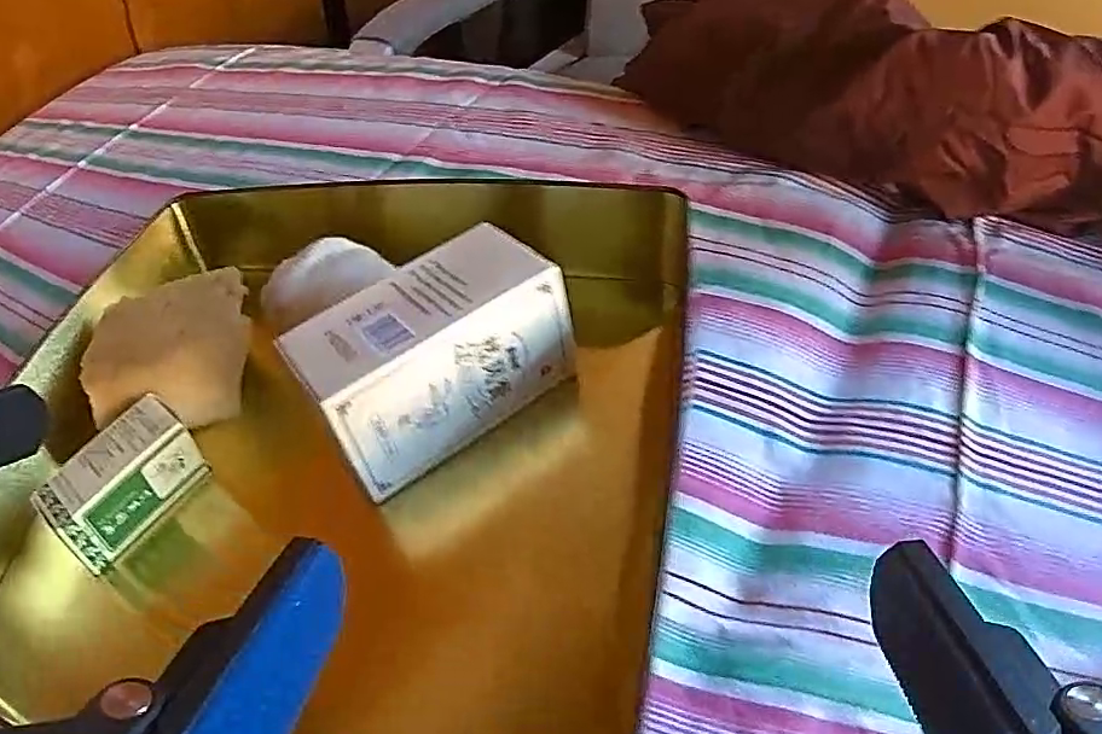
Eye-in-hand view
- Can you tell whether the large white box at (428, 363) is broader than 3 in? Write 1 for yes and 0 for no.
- 1
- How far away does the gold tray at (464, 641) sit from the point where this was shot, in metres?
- About 0.222 m.
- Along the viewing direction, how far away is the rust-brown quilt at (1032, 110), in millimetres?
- About 322 mm.
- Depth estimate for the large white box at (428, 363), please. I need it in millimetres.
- About 243 mm.
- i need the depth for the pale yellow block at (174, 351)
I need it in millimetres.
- About 274 mm.
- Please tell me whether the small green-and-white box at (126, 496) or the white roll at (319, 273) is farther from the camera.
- The white roll.
